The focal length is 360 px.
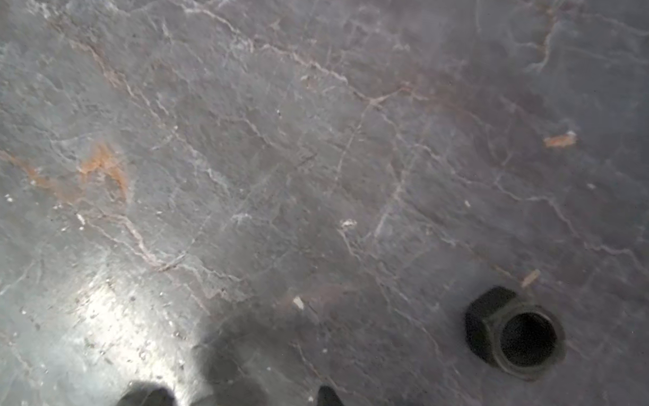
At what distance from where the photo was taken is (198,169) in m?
0.11

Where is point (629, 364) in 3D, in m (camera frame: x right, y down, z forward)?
(0.088, 0.046, 0.130)

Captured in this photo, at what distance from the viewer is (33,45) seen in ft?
0.33

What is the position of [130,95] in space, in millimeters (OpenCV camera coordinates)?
(-62, -33, 105)

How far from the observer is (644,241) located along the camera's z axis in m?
0.13

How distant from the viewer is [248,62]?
111 mm

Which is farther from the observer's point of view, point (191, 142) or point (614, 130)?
point (614, 130)

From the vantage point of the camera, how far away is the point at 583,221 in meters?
0.13

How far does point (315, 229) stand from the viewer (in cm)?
11.4

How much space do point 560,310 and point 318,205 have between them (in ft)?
0.26

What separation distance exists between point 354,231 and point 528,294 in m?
0.06

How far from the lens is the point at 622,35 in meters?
0.13

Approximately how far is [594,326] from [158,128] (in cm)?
14.5

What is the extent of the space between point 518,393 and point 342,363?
54mm

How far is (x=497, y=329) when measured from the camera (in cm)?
11.0

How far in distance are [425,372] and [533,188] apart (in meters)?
0.06

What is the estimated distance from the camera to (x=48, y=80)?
100 mm

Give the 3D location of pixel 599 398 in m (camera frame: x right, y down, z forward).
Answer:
(0.081, 0.056, 0.129)

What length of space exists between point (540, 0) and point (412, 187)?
0.06m

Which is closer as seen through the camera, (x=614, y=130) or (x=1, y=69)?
(x=1, y=69)
